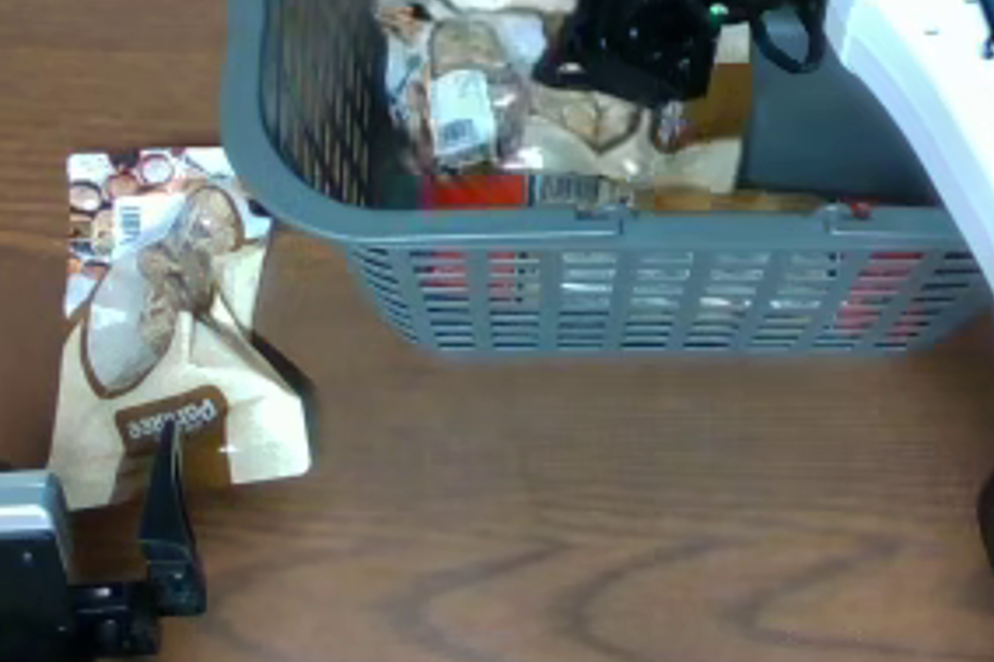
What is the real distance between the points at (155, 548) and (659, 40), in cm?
32.3
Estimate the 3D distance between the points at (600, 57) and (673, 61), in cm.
3.5
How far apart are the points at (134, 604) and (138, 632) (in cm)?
2.9
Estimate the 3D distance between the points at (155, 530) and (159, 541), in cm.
0.7
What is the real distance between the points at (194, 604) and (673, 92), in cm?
32.6
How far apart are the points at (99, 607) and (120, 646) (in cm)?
4.9
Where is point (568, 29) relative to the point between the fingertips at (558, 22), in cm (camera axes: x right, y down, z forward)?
0.4, 2.1, -8.6
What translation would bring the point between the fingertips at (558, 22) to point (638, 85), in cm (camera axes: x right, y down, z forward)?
3.8, 4.5, -7.0
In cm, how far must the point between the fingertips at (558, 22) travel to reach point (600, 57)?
10.2
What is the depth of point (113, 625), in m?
0.702
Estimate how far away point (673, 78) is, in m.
0.743
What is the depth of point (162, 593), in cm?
72.8
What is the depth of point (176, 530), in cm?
70.5
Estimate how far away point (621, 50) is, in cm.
72.7
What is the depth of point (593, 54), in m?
0.743
